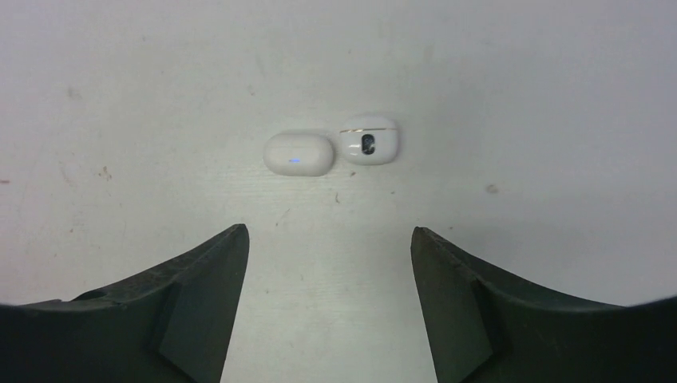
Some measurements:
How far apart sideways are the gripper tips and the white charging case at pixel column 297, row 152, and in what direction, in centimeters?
For the fingers to line up with the white charging case at pixel column 297, row 152, the hand should shift 3 cm left.
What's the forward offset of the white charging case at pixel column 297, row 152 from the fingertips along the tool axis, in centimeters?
To be level with the white charging case at pixel column 297, row 152, the gripper must still advance 16 cm.
